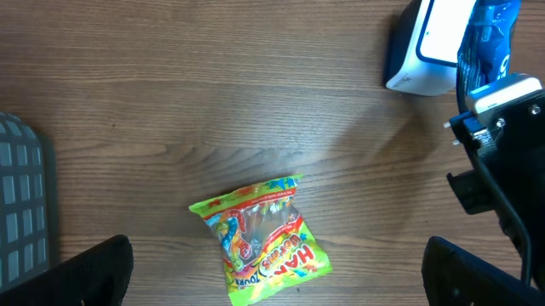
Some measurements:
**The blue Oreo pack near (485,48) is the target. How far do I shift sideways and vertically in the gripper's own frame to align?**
right 19.7 cm, up 4.9 cm

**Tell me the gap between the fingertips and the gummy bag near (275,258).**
27.9 cm

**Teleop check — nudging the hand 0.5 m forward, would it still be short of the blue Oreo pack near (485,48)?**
nope

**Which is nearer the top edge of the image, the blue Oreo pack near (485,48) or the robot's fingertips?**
the blue Oreo pack near (485,48)

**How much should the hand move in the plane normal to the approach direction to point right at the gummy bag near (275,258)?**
right 0.2 cm, down 20.5 cm

